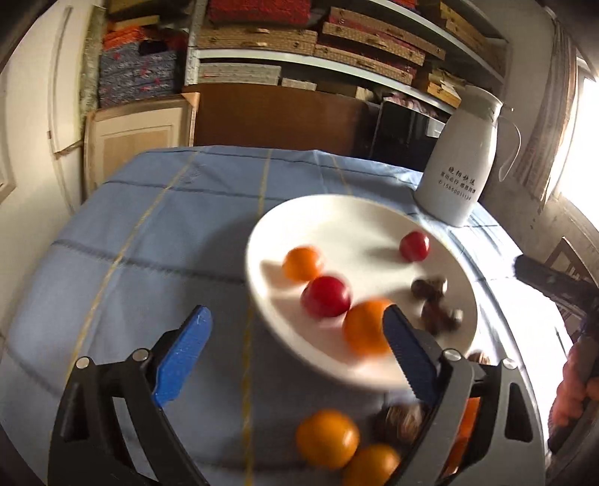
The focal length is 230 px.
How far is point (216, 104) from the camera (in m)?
0.861
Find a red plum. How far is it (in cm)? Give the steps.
Pixel: (326, 296)
Edge pixels: (302, 298), (350, 294)
Size in the image = √((350 − 302)² + (298 − 294)²) = 48 px
True size ≈ 3.7 cm
Distance = focal length × true size ÷ size in the image = 230 × 3.7 ÷ 48 = 17.7 cm
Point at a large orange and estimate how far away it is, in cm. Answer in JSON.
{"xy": [365, 327], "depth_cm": 14.2}
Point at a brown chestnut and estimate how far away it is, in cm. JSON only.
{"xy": [401, 424], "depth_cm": 11.0}
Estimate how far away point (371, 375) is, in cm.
13.4
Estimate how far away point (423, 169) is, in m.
1.075
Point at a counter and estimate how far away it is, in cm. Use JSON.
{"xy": [150, 262], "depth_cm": 20.7}
